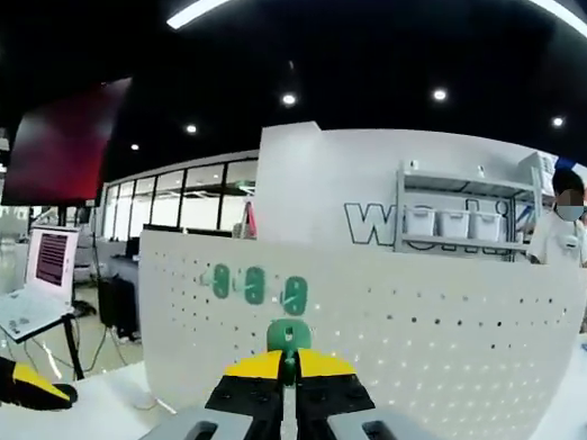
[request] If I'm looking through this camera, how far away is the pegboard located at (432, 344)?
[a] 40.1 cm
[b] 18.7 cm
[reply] b
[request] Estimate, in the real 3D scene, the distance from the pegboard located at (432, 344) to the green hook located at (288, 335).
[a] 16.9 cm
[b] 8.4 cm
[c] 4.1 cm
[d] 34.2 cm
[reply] a
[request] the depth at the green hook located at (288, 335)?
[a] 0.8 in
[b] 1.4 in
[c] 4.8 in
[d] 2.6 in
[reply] c
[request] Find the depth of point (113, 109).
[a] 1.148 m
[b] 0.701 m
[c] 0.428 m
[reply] c
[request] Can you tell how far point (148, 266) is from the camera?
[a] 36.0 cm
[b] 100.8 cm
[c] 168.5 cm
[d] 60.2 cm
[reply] a
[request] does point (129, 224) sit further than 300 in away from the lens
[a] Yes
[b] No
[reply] b
